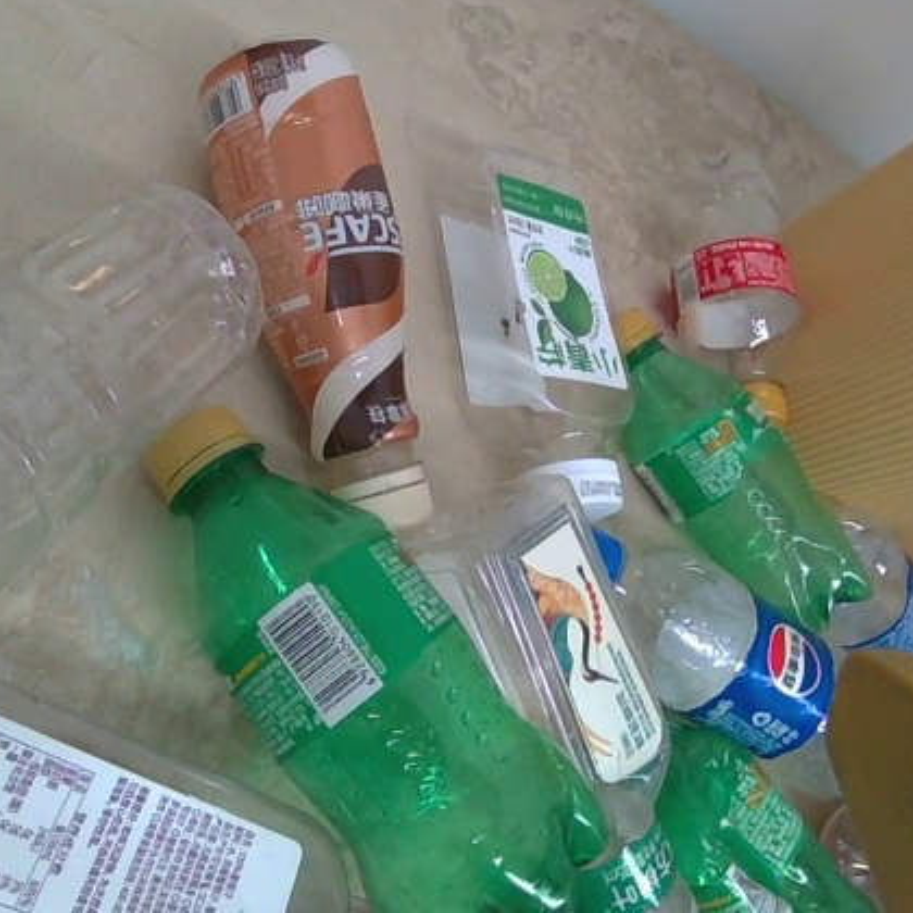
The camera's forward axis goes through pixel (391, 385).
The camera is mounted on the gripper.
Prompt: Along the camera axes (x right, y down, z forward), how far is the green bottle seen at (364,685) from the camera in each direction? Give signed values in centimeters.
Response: -0.7, 7.2, 20.4

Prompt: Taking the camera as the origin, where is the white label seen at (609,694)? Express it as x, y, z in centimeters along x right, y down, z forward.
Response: 6.5, 9.2, 25.2

